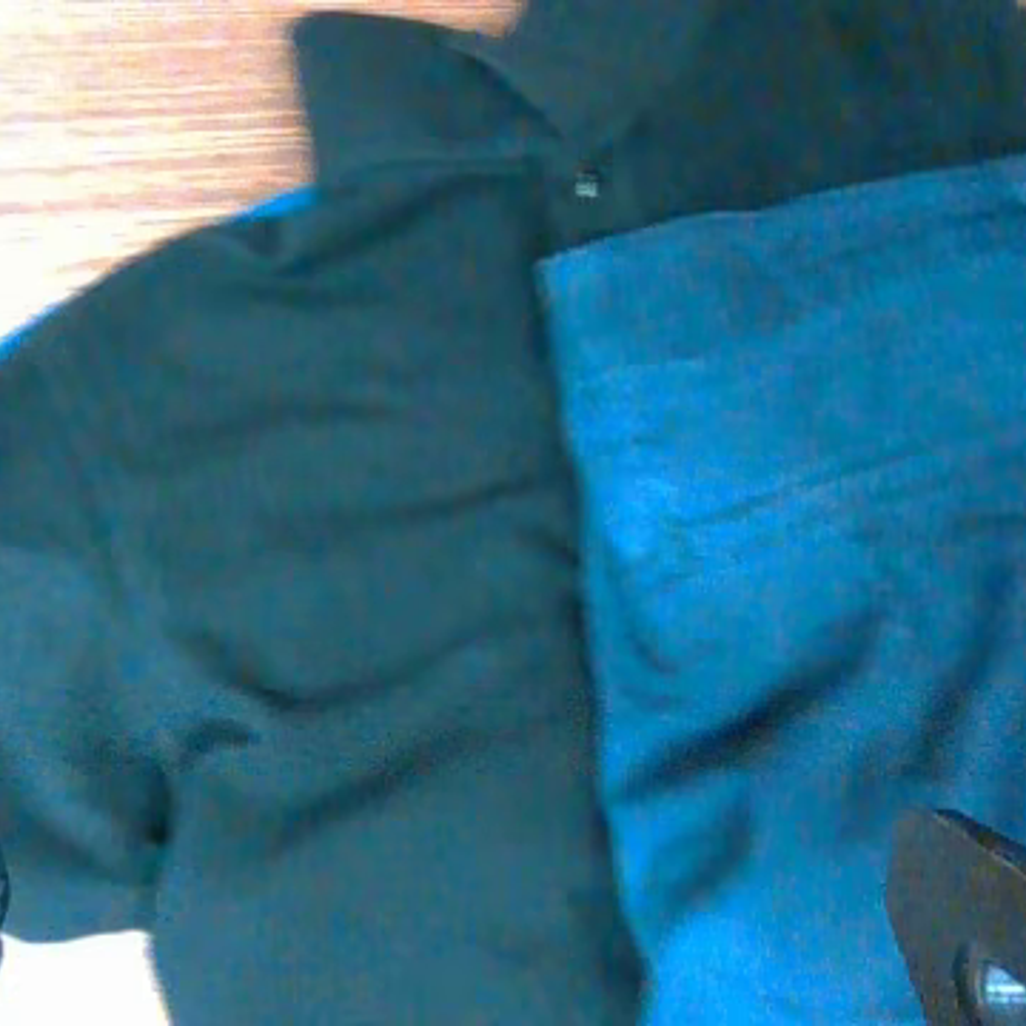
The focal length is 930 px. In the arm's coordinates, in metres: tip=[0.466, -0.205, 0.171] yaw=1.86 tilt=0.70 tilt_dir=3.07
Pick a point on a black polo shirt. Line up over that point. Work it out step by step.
Black polo shirt: pixel (195, 625)
Where the gripper would land: (297, 765)
Error right in the image ≈ -0.028 m
Error up in the image ≈ 0.035 m
Image right, in the arm's axes = (cos(yaw), sin(yaw)) = (cos(1.86), sin(1.86)) = (-0.285, 0.958)
Image up, in the arm's axes = (-sin(yaw), cos(yaw)) = (-0.958, -0.285)
Move = error right · image right + error up · image up = -0.028 · (-0.285, 0.958) + 0.035 · (-0.958, -0.285) = (-0.026, -0.037) m
New position = tip + move = (0.466, -0.205) + (-0.026, -0.037) = (0.440, -0.242) m
Distance to move = √((-0.026)² + (-0.037)²) = 0.045 m
Already lined up (within 0.02 m)? 0.045 ≥ 0.02, so no
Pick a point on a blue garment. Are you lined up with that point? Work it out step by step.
Blue garment: pixel (927, 588)
Where the gripper would land: (297, 765)
Error right in the image ≈ 0.188 m
Error up in the image ≈ 0.052 m
Image right, in the arm's axes = (cos(yaw), sin(yaw)) = (cos(1.86), sin(1.86)) = (-0.285, 0.958)
Image up, in the arm's axes = (-sin(yaw), cos(yaw)) = (-0.958, -0.285)
Move = error right · image right + error up · image up = 0.188 · (-0.285, 0.958) + 0.052 · (-0.958, -0.285) = (-0.103, 0.165) m
New position = tip + move = (0.466, -0.205) + (-0.103, 0.165) = (0.363, -0.040) m
Distance to move = √((-0.103)² + 0.165²) = 0.195 m
Lined up (within 0.02 m)? 0.195 ≥ 0.02, so no
